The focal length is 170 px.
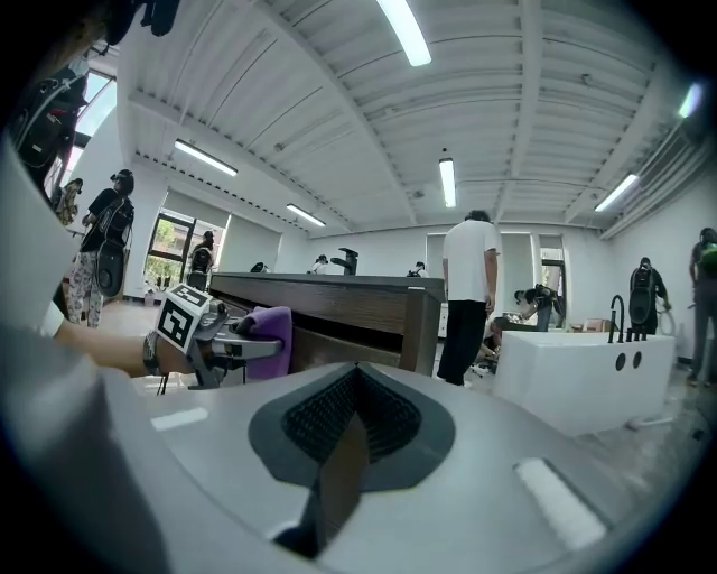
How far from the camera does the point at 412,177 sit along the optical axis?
268.7 centimetres

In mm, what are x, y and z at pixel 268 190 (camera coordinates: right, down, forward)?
(-2061, -2065, 3427)

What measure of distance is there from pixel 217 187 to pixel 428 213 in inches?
206.36

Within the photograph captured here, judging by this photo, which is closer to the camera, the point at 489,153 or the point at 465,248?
the point at 465,248

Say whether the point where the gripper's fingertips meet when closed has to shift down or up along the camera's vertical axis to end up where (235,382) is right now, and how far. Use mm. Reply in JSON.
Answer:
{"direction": "down", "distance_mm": 232}

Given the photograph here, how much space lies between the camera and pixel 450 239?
1442 mm

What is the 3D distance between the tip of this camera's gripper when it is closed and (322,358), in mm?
146

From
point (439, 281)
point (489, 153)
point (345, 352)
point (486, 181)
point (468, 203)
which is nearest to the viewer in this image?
point (439, 281)

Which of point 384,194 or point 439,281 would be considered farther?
point 384,194

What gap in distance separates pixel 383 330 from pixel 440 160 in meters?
2.558

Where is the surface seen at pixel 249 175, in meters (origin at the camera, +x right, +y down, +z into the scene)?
(-2.251, -2.160, 2.873)

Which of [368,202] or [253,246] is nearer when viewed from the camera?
[368,202]

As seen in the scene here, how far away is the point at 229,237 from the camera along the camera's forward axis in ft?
12.701

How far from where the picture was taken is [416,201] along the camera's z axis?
338.7cm

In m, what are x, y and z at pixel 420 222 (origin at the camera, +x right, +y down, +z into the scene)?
(1.588, -1.404, 3.977)

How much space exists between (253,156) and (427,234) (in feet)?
13.610

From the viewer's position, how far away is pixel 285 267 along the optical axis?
209.14 inches

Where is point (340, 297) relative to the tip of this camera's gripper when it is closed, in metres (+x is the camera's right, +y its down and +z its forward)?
(-0.016, -0.027, 0.123)

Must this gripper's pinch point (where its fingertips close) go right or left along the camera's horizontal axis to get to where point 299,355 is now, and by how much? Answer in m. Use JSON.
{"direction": "left", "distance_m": 0.086}

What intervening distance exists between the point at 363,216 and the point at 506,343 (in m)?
4.156

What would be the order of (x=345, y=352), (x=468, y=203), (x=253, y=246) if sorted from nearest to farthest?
(x=345, y=352), (x=468, y=203), (x=253, y=246)

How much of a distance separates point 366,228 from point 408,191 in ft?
6.093

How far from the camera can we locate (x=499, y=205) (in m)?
2.690

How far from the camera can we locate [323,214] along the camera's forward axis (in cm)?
438.0

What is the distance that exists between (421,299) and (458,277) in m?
1.382

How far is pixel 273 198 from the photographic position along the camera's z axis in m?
3.807

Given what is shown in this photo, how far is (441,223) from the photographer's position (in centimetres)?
376.7
